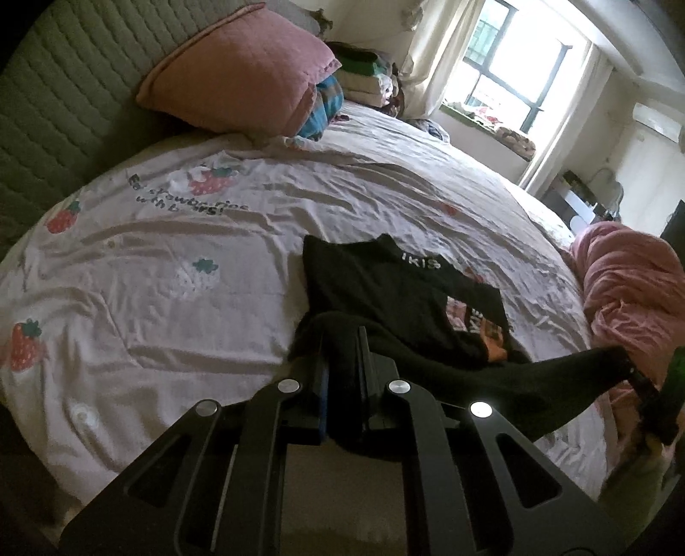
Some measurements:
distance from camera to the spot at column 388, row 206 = 23 inches
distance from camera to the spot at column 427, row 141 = 51 inches
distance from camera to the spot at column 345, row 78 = 56 inches
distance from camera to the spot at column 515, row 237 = 30 inches
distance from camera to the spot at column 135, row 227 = 12 inches
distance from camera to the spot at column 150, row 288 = 10 inches
